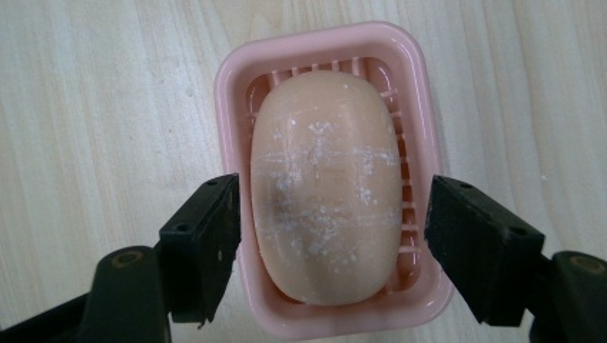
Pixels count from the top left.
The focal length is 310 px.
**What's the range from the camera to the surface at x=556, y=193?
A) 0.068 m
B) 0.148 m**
B) 0.148 m

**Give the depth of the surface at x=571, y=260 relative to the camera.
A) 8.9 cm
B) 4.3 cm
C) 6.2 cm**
C) 6.2 cm

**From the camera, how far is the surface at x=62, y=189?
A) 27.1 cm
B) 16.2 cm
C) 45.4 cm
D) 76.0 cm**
B) 16.2 cm

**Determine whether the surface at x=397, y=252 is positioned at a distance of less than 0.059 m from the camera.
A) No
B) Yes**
A) No

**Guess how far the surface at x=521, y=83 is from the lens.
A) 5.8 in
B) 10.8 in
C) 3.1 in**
A) 5.8 in

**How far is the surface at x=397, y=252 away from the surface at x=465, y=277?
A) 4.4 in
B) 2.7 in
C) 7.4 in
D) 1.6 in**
D) 1.6 in

